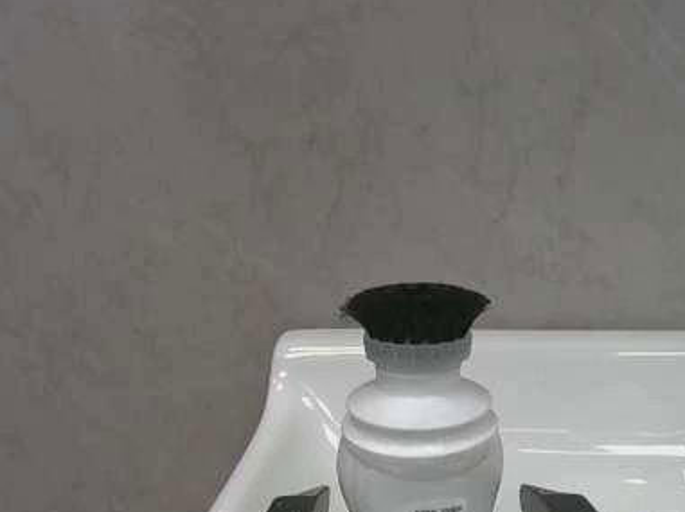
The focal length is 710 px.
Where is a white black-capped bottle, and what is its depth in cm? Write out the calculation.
Pixel: (418, 459)
Opposite edges: (342, 426), (497, 426)
Span in pixels = 497 - 342 = 155 px
Actual span: about 3.7 cm
Depth = focal length * actual span / span in pixels = 710 * 3.7 / 155 = 16.9 cm
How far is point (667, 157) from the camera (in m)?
0.322
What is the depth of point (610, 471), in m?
0.321
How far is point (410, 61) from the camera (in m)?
0.318
